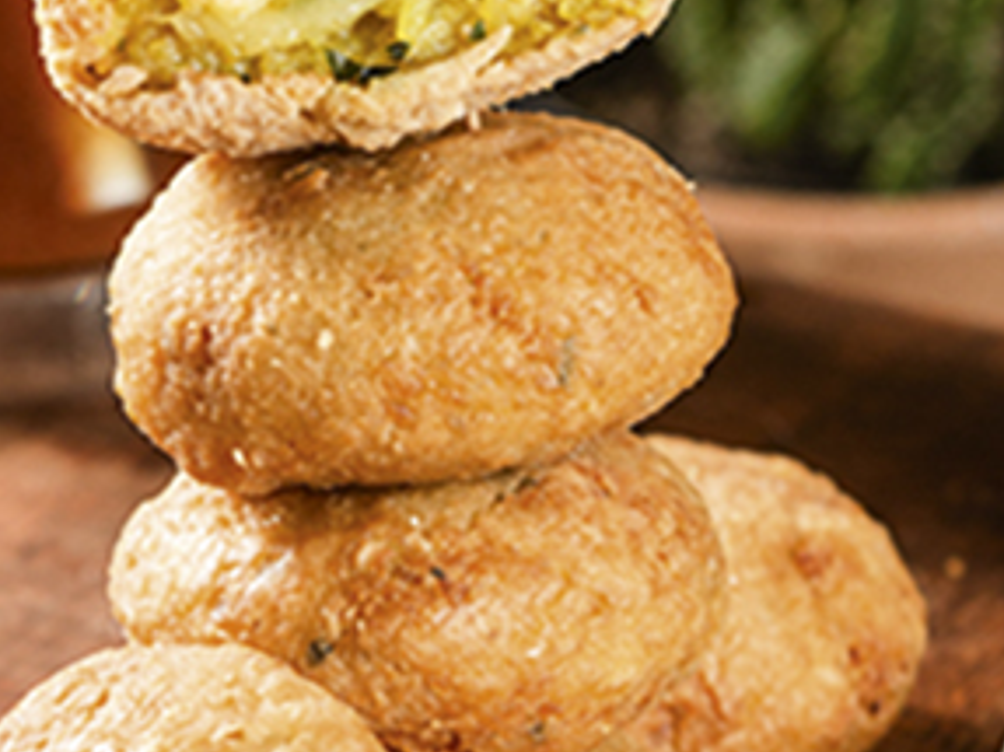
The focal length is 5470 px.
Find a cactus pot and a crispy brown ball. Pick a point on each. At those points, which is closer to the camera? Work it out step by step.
Cactus pot: at (890, 246), depth ≈ 71.1 cm
Crispy brown ball: at (414, 302), depth ≈ 47.7 cm
Comparison: 47.7 < 71.1
Closer to the camera: crispy brown ball
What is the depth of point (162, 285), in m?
0.490
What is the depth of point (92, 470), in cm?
59.5
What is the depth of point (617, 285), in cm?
48.3
